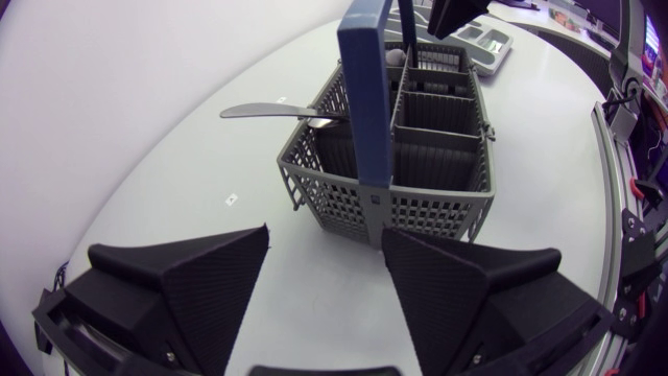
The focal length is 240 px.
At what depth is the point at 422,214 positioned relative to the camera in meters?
0.146

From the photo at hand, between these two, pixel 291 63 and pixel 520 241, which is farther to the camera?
pixel 291 63

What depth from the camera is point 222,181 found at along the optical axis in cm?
35.0

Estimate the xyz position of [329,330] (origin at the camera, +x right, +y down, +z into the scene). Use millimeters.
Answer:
(5, 151, 186)

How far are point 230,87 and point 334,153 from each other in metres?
0.498

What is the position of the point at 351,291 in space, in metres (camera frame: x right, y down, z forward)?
(0.026, 0.117, 0.207)

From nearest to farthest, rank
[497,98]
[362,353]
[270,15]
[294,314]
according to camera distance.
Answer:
[362,353] → [294,314] → [497,98] → [270,15]

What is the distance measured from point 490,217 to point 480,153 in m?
0.118

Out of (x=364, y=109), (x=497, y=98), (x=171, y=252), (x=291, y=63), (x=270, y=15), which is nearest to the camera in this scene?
(x=171, y=252)

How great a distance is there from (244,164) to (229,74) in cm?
40.3

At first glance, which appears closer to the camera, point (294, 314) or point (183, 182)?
point (294, 314)

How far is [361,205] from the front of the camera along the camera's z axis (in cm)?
16.3

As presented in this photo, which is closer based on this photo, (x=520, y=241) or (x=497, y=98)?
(x=520, y=241)

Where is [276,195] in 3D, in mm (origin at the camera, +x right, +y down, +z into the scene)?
(-63, 33, 305)

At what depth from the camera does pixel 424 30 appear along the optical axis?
1.490 feet

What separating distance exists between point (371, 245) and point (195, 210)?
26.6cm

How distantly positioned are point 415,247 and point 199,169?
402 millimetres

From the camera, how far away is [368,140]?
114 millimetres

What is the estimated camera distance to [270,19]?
63.3 cm

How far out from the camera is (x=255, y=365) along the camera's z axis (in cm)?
17.1

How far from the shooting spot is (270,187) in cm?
31.6

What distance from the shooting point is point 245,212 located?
0.300 meters

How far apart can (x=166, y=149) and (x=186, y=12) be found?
0.362 meters
